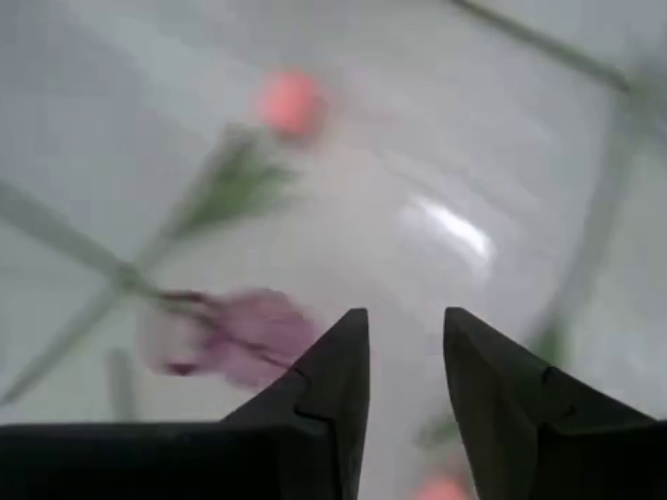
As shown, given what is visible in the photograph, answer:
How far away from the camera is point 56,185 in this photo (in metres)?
0.39

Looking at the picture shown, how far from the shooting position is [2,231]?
396 mm

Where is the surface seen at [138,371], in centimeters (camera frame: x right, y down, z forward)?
(-14.0, 8.8, 33.1)

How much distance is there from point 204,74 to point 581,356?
0.34 metres

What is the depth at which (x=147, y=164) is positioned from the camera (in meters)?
0.37

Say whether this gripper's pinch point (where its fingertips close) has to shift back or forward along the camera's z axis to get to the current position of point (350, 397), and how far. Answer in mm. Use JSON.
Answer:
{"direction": "back", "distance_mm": 38}

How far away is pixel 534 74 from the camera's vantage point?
293 mm

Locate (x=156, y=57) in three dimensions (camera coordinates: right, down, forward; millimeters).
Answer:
(-150, -164, 391)

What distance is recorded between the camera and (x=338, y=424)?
6.1 centimetres

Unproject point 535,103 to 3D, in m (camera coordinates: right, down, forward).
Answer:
(0.135, -0.098, 0.288)

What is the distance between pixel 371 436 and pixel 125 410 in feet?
0.59

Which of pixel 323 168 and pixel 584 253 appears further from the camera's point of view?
pixel 323 168

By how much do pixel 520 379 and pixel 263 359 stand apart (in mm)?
256

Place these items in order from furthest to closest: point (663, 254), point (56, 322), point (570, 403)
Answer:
point (56, 322)
point (663, 254)
point (570, 403)

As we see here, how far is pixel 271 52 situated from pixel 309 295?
7.77 inches

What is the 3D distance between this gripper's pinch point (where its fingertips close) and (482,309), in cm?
18.0

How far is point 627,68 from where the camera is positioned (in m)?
0.28

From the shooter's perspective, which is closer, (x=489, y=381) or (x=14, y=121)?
(x=489, y=381)

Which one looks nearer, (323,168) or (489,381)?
(489,381)

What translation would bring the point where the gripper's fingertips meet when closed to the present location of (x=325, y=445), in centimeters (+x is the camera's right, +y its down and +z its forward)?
(-1.9, 0.4, -5.5)

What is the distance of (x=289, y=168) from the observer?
331mm

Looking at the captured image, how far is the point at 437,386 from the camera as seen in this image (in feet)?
0.88

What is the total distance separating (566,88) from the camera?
0.28 meters

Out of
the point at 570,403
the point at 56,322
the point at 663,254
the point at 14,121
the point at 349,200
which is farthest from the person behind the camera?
the point at 14,121

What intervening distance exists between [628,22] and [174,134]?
338mm

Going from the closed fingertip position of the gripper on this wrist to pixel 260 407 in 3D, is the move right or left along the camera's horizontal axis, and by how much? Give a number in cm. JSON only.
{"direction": "left", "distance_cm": 2.9}

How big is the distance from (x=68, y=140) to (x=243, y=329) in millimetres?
237
